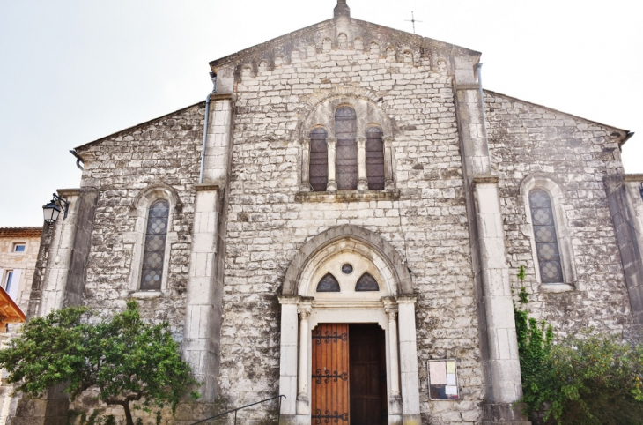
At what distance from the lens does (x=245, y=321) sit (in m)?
10.5

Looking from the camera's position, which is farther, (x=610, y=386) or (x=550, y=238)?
(x=550, y=238)

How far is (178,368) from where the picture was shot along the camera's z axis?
30.5 ft

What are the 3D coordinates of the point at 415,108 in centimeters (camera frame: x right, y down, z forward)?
(211, -235, 1186)

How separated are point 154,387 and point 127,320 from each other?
1253 mm

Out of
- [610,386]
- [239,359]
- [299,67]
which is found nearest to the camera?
[610,386]

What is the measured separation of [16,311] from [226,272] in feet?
12.4

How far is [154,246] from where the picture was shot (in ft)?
38.2

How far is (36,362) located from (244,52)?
7870 mm

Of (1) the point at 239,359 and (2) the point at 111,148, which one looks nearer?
(1) the point at 239,359

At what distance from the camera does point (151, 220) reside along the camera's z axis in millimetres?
11906

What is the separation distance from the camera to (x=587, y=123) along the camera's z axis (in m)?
11.9

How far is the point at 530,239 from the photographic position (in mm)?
11031

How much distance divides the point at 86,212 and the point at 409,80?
7.82 m

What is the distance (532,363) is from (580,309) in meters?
1.62

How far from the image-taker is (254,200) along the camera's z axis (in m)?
11.3

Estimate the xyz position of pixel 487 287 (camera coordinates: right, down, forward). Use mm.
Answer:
(3139, 1424, 9969)

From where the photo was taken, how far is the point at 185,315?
10.2 m

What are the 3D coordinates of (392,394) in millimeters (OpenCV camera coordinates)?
(1327, 3403, 9867)

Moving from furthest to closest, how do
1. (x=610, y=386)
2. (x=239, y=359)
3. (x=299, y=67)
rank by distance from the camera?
(x=299, y=67) > (x=239, y=359) > (x=610, y=386)

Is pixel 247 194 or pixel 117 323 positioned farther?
pixel 247 194

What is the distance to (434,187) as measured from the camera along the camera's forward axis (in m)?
11.2

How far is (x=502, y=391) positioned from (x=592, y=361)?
1.60 m
